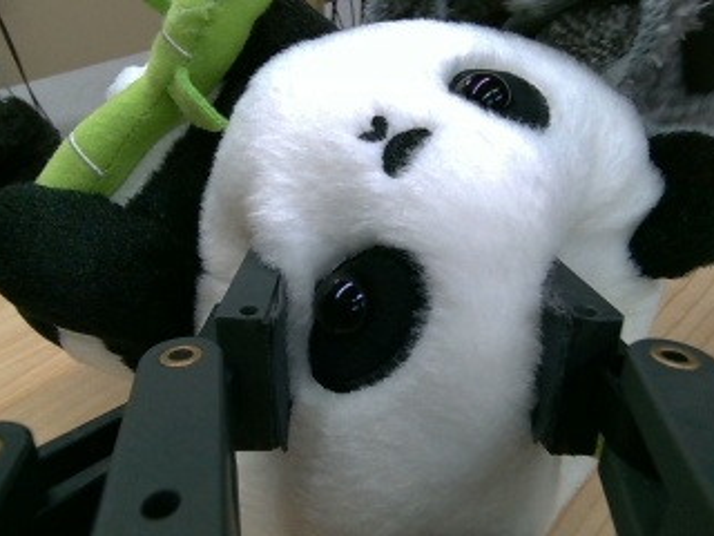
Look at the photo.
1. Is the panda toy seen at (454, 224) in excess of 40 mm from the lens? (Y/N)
Y
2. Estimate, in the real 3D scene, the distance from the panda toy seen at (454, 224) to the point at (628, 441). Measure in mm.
~42 mm
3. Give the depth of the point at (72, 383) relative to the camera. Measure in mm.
~217 mm
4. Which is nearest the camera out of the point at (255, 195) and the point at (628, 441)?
the point at (628, 441)
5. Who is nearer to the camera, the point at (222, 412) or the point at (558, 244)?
the point at (222, 412)
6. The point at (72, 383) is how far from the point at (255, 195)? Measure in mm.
~179 mm
